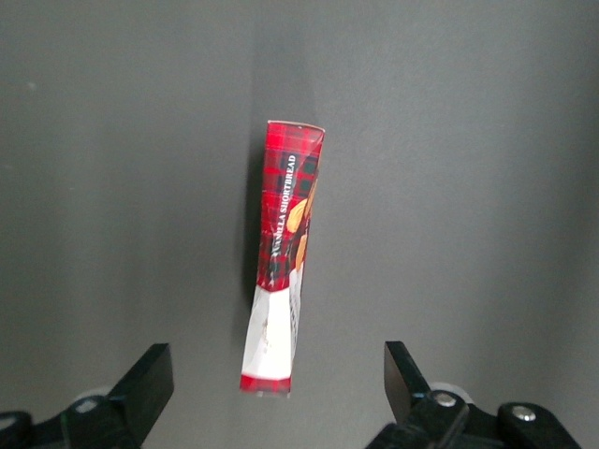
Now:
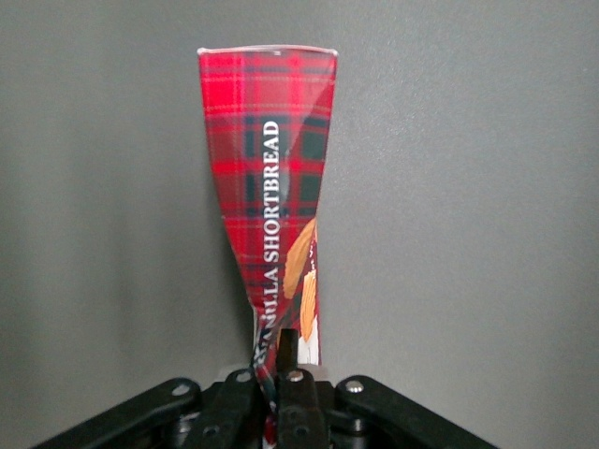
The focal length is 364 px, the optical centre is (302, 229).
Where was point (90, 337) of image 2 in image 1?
[170, 277]
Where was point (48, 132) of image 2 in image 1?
[157, 141]
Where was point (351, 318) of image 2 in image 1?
[344, 275]
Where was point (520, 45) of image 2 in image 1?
[463, 104]
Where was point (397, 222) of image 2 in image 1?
[378, 213]
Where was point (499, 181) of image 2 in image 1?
[446, 190]
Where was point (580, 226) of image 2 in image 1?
[498, 223]
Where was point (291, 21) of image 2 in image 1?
[317, 81]
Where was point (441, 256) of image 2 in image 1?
[405, 237]
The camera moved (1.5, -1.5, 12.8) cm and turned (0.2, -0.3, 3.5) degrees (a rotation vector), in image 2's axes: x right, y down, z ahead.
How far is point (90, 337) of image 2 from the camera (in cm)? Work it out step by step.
Same point in image 1: (170, 277)
Lens distortion: small
Corrected for the turn = (170, 277) rotated by (-0.2, 0.3, -3.5) degrees = (175, 286)
Parallax in x = 175 - 90 = 85 px
Pixels from centre = 175 - 302 = -127 px
Depth = (focal length * move right - pixels from centre * move ahead) / parallax = (364 * 1.5 - (-127) * 12.8) / 85 = (546 - (-1625.6)) / 85 = 2171.6 / 85 = 25.5 cm
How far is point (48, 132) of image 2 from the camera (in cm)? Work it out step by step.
Same point in image 1: (157, 141)
Lens distortion: small
Corrected for the turn = (157, 141) rotated by (-0.2, 0.3, -3.5) degrees = (154, 151)
Parallax in x = 154 - 48 = 106 px
Pixels from centre = 154 - 302 = -148 px
Depth = (focal length * move right - pixels from centre * move ahead) / parallax = (364 * 1.5 - (-148) * 12.8) / 106 = (546 - (-1894.4)) / 106 = 2440.4 / 106 = 23.0 cm
